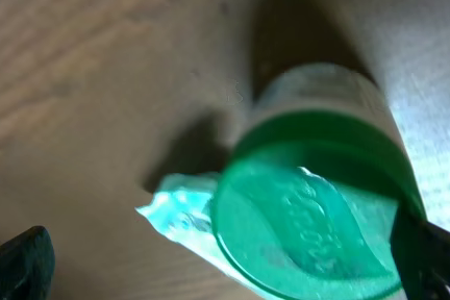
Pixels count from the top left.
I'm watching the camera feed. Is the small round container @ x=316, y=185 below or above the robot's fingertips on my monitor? above
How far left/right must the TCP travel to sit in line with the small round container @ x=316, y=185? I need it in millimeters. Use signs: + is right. 29
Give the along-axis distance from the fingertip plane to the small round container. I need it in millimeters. 8
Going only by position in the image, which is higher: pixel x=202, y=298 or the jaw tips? the jaw tips
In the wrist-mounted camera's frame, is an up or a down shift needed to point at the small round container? up
